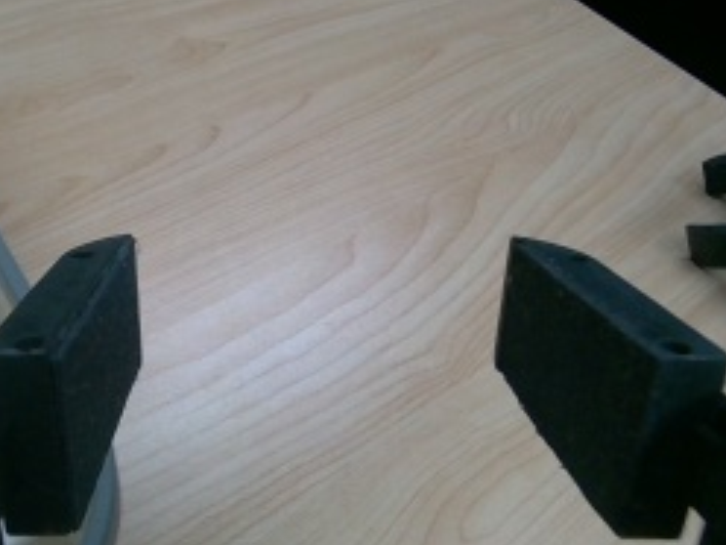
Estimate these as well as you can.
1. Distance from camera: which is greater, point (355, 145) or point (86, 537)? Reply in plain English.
It would be point (355, 145).
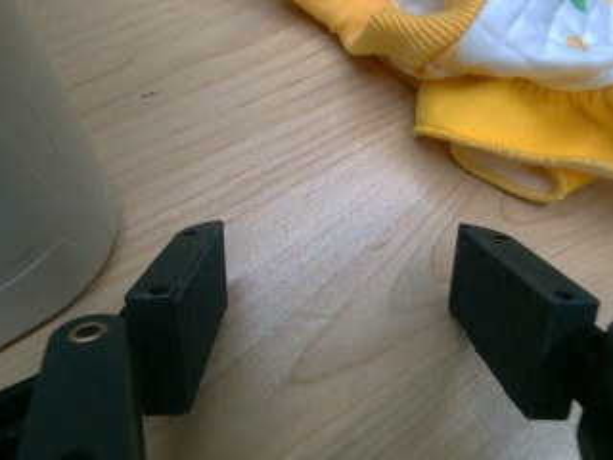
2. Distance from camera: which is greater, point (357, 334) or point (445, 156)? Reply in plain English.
It would be point (445, 156).
